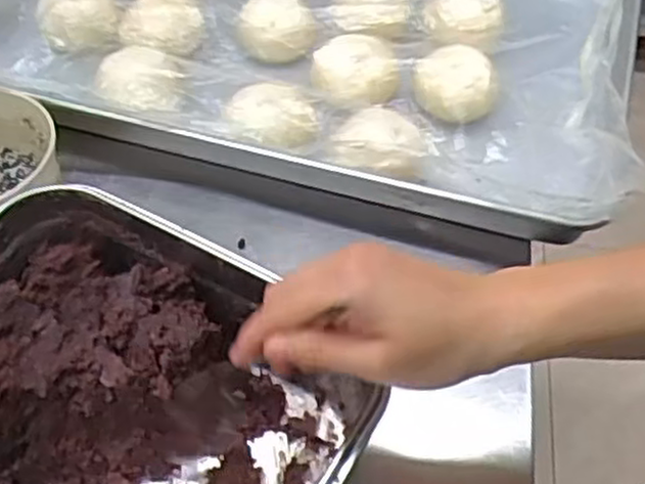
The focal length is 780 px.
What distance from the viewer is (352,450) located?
1.324 ft

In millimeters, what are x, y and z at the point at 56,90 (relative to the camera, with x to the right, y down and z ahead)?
(-216, -123, 626)

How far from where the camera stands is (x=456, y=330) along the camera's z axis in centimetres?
36.8

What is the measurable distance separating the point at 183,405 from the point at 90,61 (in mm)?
399

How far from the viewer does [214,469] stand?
0.48m

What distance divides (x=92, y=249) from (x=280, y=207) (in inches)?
6.39

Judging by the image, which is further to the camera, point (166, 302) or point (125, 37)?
point (125, 37)

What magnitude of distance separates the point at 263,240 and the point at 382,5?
26.9 centimetres

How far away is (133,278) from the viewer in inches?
19.31

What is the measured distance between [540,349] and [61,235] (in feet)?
1.12

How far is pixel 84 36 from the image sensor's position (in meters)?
0.74

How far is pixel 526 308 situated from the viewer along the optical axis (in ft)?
1.23

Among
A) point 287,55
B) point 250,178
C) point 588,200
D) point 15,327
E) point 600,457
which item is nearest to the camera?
point 15,327

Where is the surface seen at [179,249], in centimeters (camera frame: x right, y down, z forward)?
(-9.3, 0.5, 49.9)

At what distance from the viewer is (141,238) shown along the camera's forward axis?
0.52m

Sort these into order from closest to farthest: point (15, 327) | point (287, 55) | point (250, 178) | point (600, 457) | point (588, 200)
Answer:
1. point (15, 327)
2. point (588, 200)
3. point (250, 178)
4. point (287, 55)
5. point (600, 457)

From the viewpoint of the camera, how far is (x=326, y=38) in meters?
0.71

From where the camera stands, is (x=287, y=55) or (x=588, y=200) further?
(x=287, y=55)

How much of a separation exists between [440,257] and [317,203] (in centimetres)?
11.1

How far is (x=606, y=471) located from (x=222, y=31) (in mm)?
1055

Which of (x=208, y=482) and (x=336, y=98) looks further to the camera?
(x=336, y=98)

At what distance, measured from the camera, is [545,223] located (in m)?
0.57

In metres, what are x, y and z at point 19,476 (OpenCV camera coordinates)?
(-0.185, 0.143, 0.469)
